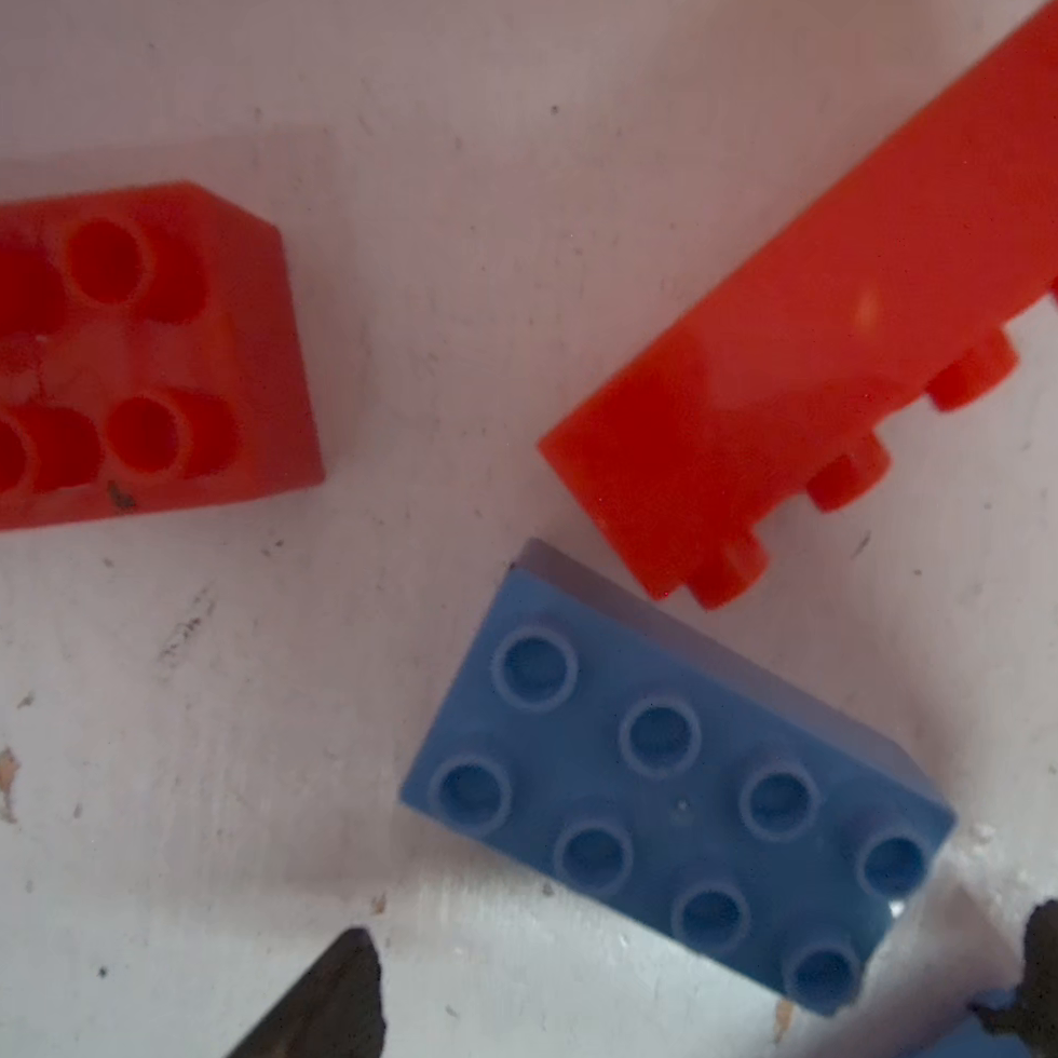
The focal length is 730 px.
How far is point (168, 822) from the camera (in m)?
0.108
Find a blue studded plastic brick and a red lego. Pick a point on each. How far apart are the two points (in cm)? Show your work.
Blue studded plastic brick: pixel (623, 757), depth ≈ 8.6 cm
Red lego: pixel (990, 204), depth ≈ 6.8 cm
Offset in the image plane ≈ 6.3 cm
Depth offset = 8.6 - 6.8 = 1.8 cm
Straight-line distance = sqrt(offset in the image plane^2 + depth offset^2) = sqrt(6.3^2 + 1.8^2) = 6.6 cm
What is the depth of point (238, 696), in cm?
10.5
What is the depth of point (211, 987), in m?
0.113
